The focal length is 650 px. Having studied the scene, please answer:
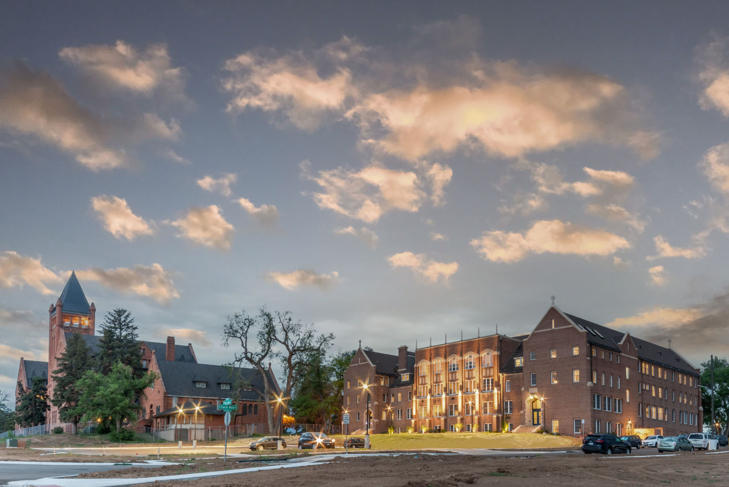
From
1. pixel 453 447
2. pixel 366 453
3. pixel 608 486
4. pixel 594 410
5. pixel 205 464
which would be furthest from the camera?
pixel 594 410

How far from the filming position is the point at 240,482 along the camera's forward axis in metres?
24.1

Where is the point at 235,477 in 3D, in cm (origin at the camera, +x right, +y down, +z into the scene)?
(-529, 961, 2661)

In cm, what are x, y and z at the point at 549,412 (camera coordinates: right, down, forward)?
(2257, 2066, 7919)

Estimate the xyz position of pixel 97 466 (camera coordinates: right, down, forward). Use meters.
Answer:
(-15.13, 12.60, 36.69)

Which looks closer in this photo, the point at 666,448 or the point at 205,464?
the point at 205,464

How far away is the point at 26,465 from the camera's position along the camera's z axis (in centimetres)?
3656

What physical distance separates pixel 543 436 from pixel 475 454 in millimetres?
25729

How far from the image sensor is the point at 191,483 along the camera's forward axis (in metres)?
23.8

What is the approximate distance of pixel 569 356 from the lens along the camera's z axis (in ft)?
258

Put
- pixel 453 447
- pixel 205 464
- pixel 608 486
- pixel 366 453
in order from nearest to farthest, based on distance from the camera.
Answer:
pixel 608 486 < pixel 205 464 < pixel 366 453 < pixel 453 447

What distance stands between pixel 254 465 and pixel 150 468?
18.4 ft

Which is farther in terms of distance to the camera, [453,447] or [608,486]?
[453,447]

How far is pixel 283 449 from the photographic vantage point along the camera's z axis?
5881 centimetres

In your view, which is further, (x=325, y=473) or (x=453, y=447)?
(x=453, y=447)

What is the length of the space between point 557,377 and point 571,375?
2087mm

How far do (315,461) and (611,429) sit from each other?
174 feet

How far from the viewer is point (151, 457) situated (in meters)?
46.8

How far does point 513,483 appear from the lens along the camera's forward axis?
2434 centimetres

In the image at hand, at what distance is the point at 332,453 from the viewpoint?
48.3 metres

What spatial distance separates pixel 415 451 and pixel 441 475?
25.3 meters

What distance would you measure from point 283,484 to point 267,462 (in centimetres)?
1549

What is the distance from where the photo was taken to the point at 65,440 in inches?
3110
